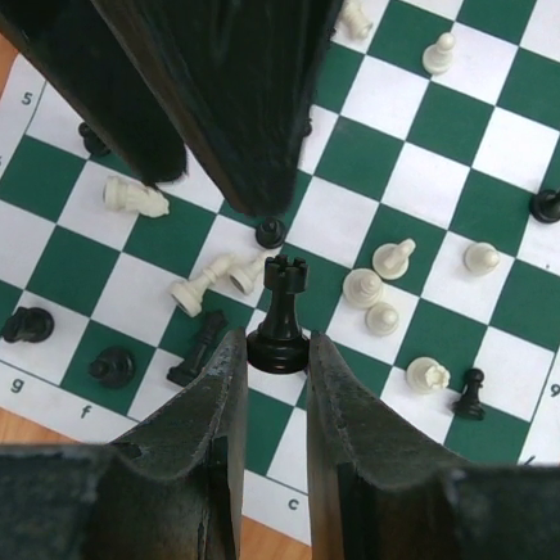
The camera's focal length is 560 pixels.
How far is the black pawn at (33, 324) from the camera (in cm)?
25.1
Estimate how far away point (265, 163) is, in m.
0.109
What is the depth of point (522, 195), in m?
0.286
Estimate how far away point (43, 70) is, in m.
0.122
